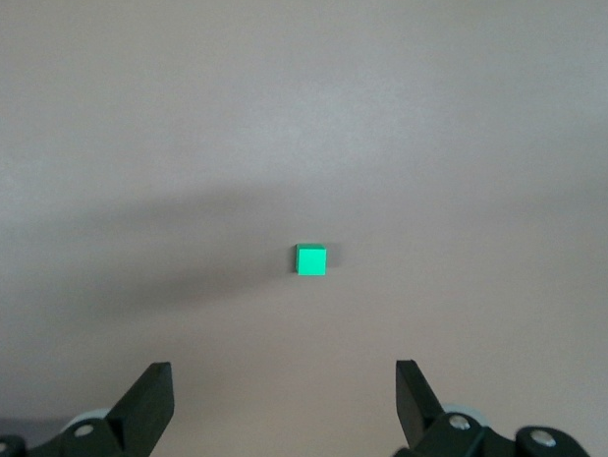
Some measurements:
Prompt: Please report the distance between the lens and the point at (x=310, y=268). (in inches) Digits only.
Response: 19.6

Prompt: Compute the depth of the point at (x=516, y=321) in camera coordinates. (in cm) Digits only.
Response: 57.5

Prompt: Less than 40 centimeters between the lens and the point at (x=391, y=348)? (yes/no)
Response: no

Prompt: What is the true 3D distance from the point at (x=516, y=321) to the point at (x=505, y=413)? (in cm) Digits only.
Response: 15.6

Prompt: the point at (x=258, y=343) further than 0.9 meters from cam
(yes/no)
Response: no

